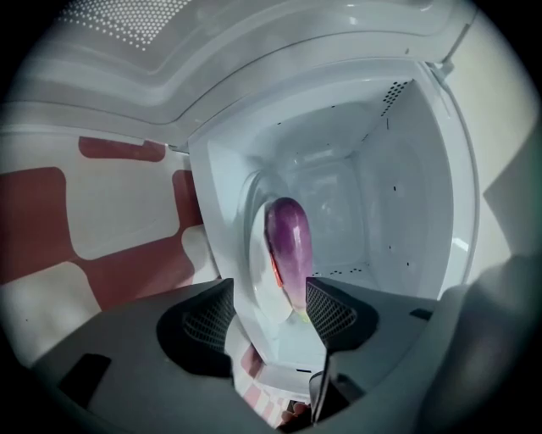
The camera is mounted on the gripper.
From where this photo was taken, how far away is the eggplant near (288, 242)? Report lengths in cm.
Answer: about 12.1 centimeters
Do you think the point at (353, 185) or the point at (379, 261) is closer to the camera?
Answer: the point at (379, 261)
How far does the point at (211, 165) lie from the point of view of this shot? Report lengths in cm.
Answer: about 10.8 centimeters
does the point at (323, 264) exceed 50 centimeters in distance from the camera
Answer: no
